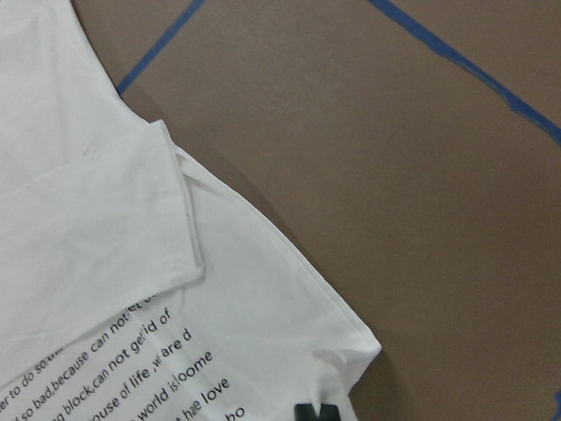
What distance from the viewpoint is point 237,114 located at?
332 mm

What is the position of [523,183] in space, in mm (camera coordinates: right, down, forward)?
(157, -17, 263)

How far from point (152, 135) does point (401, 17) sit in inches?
8.50

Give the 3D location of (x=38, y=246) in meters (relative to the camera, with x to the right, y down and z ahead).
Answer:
(-0.217, 0.034, 0.361)

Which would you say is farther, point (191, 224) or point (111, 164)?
point (111, 164)

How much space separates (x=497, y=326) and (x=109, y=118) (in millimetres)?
341

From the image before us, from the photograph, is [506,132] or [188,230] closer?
[506,132]

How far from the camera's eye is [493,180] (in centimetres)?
26.8

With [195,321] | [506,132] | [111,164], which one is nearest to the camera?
[506,132]

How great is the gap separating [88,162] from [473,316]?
32.8cm

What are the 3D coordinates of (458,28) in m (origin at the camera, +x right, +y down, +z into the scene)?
(0.128, -0.130, 0.292)

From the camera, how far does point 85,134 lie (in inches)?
14.33

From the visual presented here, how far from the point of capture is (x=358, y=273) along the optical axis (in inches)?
11.15

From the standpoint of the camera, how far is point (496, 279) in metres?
0.26

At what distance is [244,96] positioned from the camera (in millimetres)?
333

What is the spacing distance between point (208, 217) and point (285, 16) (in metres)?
0.18

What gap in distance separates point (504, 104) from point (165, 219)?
0.26m

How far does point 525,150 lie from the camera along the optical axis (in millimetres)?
266

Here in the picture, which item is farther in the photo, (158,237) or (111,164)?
(111,164)

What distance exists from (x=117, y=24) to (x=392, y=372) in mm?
383

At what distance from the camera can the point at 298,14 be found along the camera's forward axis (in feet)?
1.09

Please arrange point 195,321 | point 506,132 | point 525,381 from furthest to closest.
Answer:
point 195,321
point 506,132
point 525,381

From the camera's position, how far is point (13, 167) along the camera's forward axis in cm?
38.7
